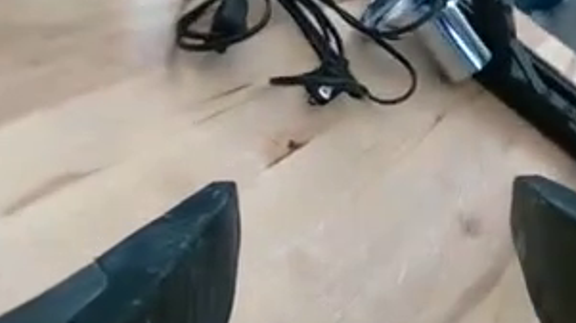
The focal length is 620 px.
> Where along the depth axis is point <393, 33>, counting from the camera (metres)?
About 0.479 m
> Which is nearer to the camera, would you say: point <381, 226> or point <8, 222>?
Point <8, 222>
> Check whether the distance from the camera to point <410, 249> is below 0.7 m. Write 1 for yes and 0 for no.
1
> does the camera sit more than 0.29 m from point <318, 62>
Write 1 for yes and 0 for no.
1
